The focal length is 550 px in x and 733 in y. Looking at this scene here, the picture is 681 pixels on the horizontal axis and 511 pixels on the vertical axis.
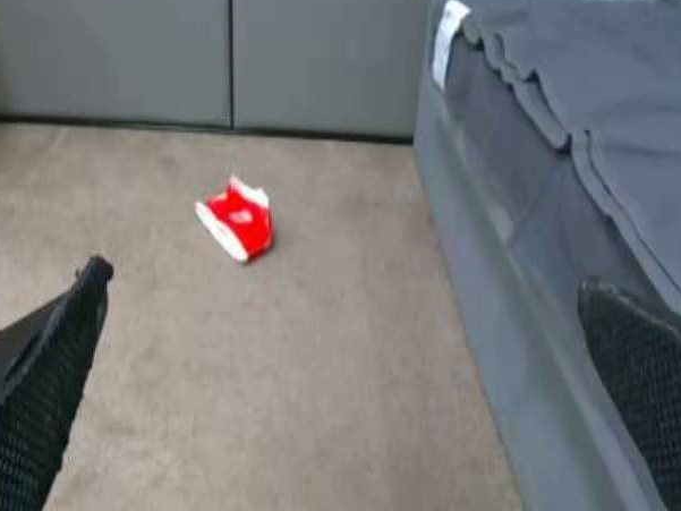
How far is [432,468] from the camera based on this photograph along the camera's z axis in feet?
2.001

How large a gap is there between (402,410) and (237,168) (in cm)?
58.8

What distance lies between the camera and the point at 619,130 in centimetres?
46.7

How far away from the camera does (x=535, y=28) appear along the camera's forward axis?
704 millimetres

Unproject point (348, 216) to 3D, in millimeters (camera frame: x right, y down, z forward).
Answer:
(13, -49, 999)

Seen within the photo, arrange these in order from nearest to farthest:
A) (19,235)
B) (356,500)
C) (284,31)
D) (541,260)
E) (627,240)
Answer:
(627,240), (541,260), (356,500), (19,235), (284,31)

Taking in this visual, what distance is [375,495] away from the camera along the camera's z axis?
57.5 centimetres

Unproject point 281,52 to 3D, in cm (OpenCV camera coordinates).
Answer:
(-12.5, -31.7, 117.5)

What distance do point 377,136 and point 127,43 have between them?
1.821 ft

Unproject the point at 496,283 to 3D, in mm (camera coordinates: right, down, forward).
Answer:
(175, 25, 631)

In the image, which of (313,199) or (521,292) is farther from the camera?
(313,199)

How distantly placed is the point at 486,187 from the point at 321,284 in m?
0.311

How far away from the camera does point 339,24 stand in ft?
3.804

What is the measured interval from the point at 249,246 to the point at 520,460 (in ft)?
1.569

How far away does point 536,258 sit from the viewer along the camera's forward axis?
1.542ft

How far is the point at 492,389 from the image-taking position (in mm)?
661

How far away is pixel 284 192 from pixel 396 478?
0.557 m

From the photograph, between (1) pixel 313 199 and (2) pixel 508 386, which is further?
(1) pixel 313 199

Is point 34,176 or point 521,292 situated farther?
point 34,176

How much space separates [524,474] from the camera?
563mm

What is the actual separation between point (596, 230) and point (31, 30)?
1.155 meters

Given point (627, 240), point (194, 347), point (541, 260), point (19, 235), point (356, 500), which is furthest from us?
point (19, 235)

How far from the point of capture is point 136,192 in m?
1.009
